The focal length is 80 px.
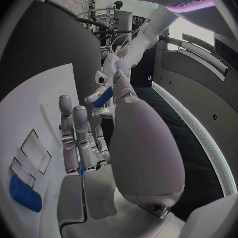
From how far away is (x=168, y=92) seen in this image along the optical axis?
1.86 metres

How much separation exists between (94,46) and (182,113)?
2097 mm

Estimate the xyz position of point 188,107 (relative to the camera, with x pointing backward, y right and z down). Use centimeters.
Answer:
(-128.2, 162.7, -21.3)

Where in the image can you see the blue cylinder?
[25,193]

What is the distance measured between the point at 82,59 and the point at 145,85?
261.7 cm

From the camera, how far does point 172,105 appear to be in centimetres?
174.7

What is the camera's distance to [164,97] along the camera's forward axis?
200.0cm

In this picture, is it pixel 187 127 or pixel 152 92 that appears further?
pixel 152 92

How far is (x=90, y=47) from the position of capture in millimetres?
348

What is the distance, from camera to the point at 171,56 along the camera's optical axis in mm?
1504

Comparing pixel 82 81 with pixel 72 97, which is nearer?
pixel 72 97

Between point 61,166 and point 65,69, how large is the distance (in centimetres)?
23.3

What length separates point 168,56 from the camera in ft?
5.28

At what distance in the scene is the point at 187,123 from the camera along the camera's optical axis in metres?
1.34

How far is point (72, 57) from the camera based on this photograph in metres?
0.21

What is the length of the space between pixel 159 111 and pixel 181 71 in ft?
3.44

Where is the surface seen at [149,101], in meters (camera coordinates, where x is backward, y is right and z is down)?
(-1.766, 0.787, -0.351)

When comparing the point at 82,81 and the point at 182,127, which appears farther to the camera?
the point at 182,127
